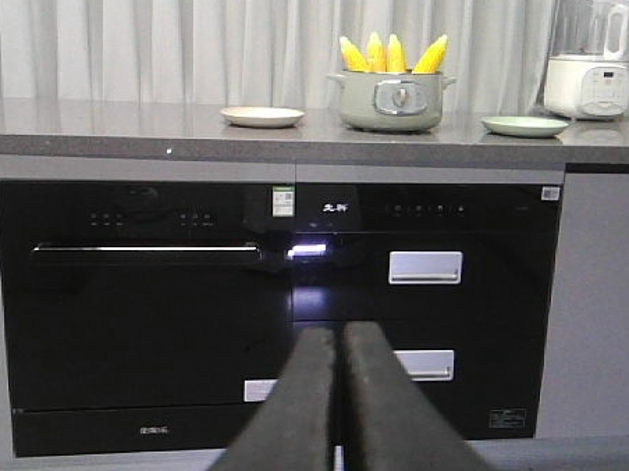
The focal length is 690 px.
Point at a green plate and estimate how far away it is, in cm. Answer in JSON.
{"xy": [523, 125], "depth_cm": 161.7}
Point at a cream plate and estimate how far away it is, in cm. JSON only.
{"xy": [260, 114], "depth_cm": 168.1}
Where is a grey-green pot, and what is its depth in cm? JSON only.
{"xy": [390, 103], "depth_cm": 150.5}
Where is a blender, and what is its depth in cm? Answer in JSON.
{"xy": [589, 53], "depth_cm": 198.3}
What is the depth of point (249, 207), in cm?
144.3
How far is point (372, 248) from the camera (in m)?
1.501
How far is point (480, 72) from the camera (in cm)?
209.0
